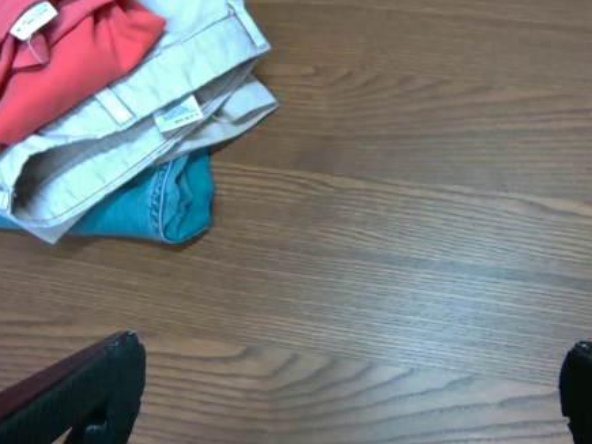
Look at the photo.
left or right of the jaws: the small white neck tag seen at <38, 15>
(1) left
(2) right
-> 1
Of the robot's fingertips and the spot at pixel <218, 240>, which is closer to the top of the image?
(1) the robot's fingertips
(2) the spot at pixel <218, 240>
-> 2
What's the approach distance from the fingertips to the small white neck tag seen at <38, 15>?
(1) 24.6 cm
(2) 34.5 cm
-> 1
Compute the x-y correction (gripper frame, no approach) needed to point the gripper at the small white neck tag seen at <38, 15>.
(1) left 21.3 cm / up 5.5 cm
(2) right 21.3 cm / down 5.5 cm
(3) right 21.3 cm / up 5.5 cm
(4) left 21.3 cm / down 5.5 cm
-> 1
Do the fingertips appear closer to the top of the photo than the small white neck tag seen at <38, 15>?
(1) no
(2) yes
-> 1
